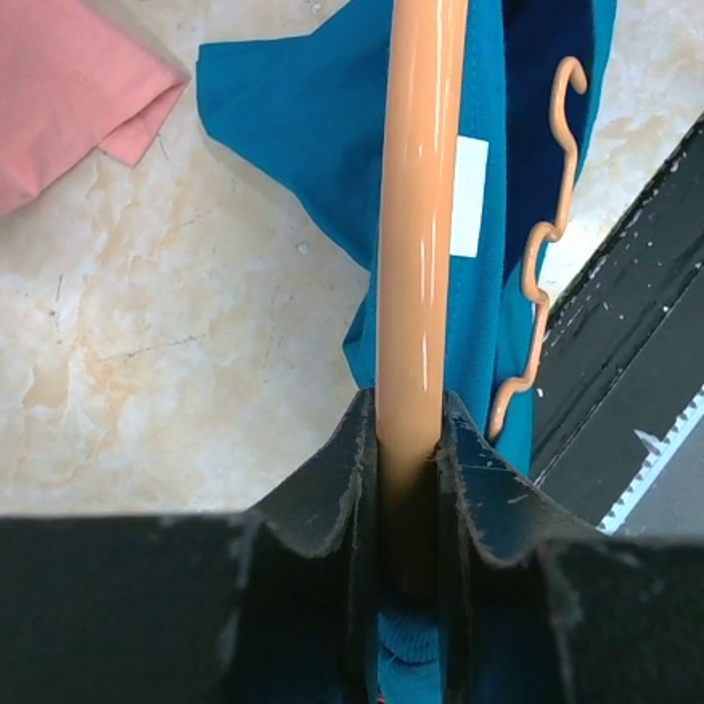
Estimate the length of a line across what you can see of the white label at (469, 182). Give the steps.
Physical span ≈ 2.4 cm
Edges: (463, 256), (473, 139)
Apparent span = √((473 − 463)² + (256 − 139)²) = 117 px
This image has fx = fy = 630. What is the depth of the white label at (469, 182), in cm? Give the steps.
Distance from the camera = focal length × physical span / apparent span = 630 × 2.4 / 117 = 12.9 cm
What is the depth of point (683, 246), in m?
0.457
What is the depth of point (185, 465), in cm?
44.1
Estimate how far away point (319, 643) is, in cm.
5.8
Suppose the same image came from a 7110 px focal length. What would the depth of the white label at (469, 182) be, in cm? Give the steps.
Distance from the camera = focal length × physical span / apparent span = 7110 × 2.4 / 117 = 145.8 cm
